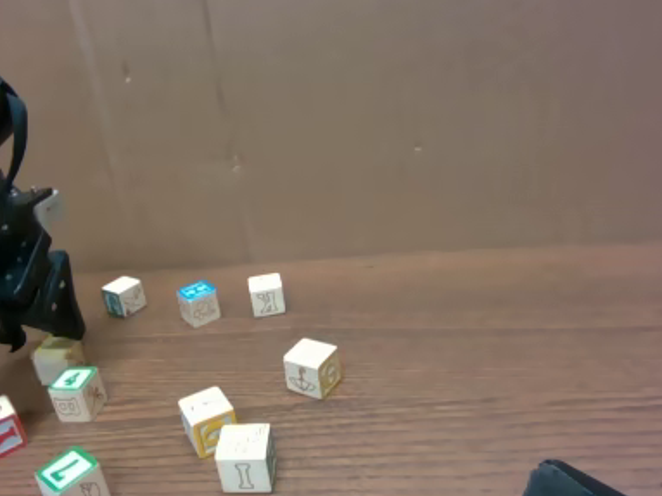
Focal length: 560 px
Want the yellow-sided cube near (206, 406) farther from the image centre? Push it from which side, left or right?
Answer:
right
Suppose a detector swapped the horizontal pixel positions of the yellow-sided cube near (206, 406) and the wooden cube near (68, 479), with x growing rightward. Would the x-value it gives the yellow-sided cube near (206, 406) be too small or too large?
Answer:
too small
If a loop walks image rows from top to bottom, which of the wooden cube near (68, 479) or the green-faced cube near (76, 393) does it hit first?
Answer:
the green-faced cube
